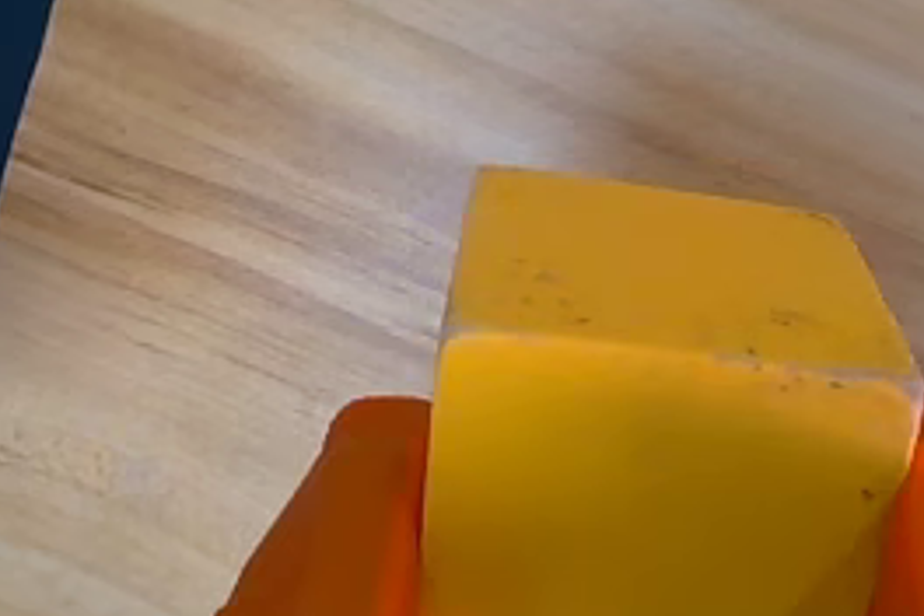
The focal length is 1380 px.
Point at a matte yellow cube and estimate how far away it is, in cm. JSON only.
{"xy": [680, 393], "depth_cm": 11.8}
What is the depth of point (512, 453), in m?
0.122
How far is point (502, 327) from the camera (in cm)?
11.8
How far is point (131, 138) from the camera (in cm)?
21.6
